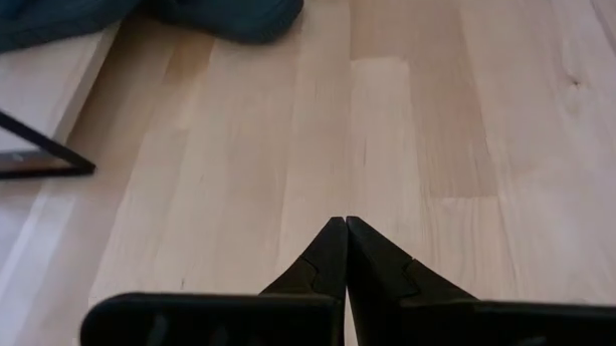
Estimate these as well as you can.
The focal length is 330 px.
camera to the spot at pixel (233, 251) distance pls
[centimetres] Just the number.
22.4
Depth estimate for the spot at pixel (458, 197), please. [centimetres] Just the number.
20.6
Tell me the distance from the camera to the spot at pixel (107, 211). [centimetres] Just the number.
26.7
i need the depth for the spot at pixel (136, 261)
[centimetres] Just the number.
23.8
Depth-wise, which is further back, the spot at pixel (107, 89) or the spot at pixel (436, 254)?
spot at pixel (107, 89)
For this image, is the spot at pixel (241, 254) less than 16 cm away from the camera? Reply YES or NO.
NO
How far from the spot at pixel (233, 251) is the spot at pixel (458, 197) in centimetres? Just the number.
15.3
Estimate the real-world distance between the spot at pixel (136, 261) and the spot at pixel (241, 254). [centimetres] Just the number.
8.4
